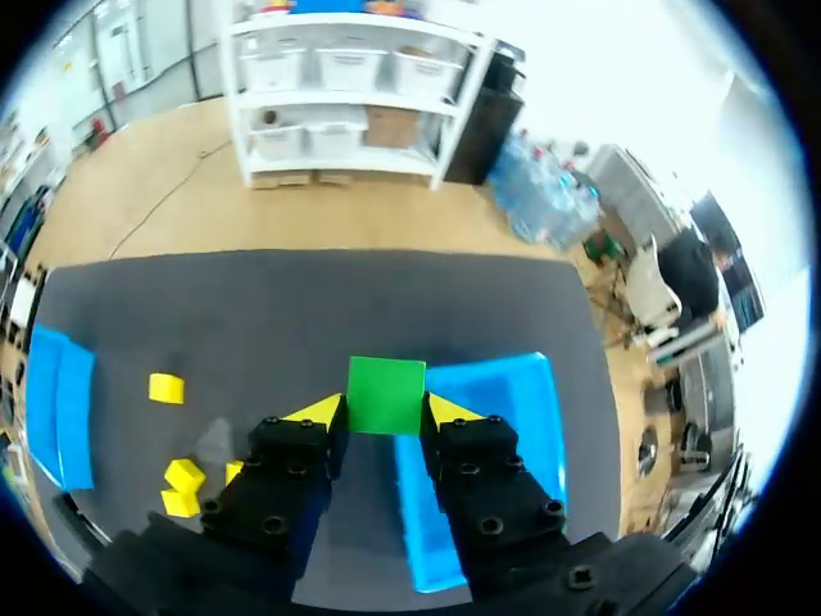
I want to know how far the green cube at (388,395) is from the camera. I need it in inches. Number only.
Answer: 4.7
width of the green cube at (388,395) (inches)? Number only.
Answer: 1.4
